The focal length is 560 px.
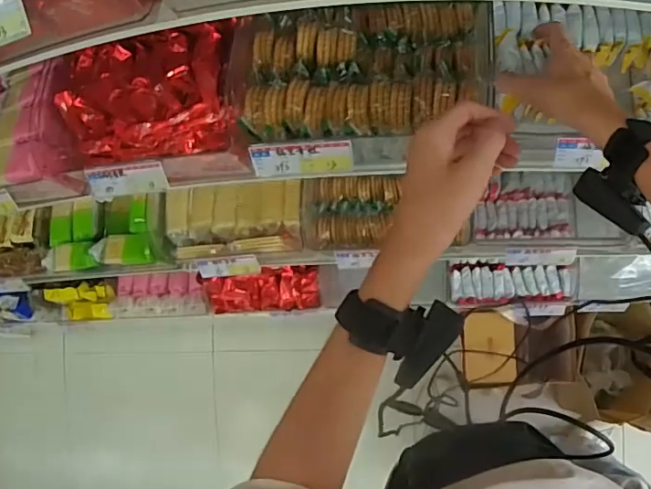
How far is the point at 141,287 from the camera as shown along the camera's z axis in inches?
46.58

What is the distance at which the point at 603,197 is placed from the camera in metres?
0.425

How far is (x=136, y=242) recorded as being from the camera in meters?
0.870

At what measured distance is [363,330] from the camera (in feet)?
1.326

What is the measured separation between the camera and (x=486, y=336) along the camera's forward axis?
1.181m

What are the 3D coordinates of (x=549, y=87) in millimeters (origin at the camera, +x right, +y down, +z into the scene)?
(192, -146, 463)

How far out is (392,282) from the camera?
405 millimetres

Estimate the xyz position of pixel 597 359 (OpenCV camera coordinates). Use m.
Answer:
(0.656, 0.279, 1.231)

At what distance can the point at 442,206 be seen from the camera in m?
0.399

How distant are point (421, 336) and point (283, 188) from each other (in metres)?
0.518

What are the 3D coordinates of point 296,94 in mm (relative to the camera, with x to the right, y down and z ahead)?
(-34, -147, 544)

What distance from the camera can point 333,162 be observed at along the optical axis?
22.16 inches

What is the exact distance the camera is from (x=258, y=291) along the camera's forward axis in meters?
1.110
